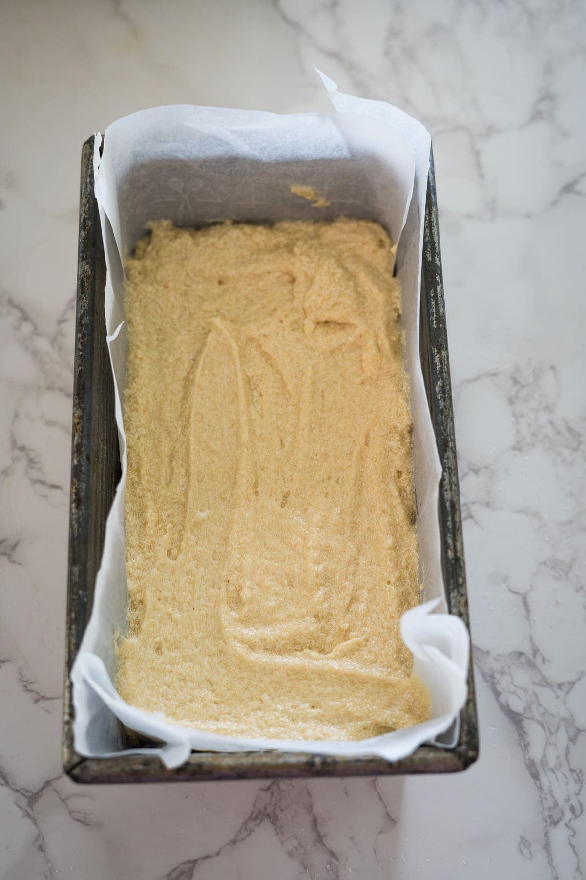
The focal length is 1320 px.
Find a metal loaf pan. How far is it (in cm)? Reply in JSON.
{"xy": [107, 476], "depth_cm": 45.5}
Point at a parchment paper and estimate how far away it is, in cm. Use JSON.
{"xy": [256, 187], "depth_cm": 50.6}
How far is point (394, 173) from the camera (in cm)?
49.4
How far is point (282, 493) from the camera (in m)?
0.477
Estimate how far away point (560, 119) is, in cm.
55.1
